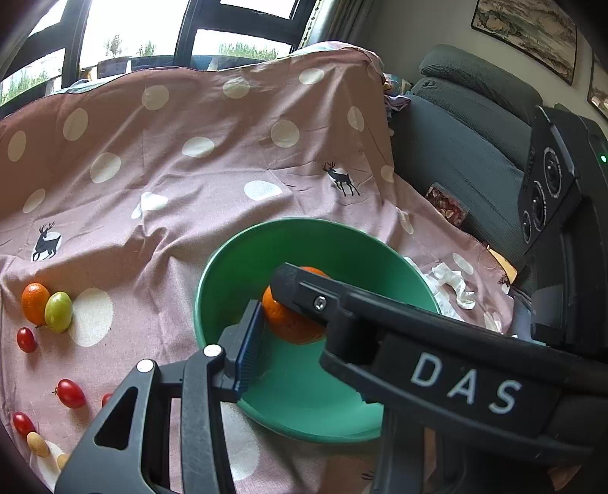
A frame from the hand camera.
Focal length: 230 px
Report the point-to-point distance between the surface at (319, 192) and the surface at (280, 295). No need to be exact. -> 15 in
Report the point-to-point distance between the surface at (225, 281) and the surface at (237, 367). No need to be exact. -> 5 in
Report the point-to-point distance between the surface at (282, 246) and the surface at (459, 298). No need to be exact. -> 12 in
